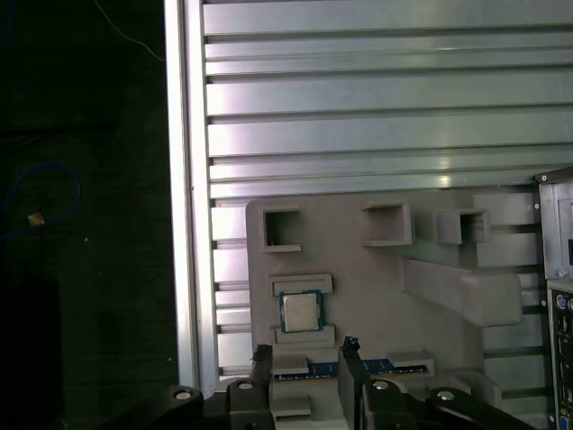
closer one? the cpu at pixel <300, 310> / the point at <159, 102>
The cpu at pixel <300, 310> is nearer.
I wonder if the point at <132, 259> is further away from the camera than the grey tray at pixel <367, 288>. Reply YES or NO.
YES
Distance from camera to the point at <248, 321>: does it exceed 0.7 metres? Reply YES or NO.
NO
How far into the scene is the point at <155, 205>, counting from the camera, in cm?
Close to 119 centimetres.
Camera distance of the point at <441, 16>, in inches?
The depth is 14 inches.
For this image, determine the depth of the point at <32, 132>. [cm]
Roughly 110 centimetres from the viewpoint.
